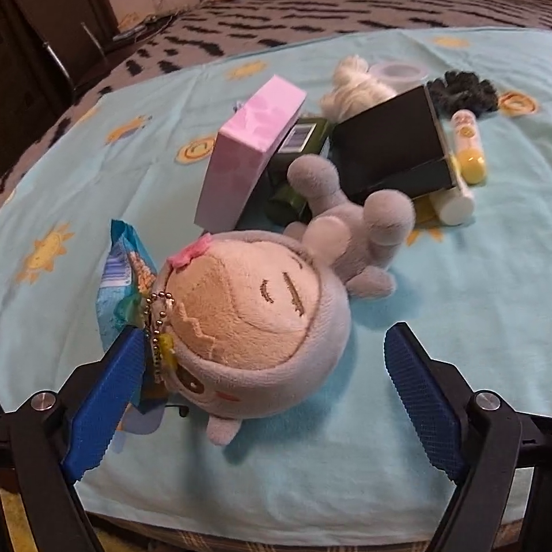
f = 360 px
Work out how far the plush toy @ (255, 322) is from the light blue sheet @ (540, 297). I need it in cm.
13.3 centimetres

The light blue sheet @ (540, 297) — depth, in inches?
5.0 inches

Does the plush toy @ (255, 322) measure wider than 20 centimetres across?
No

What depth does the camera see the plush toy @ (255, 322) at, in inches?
4.2 inches

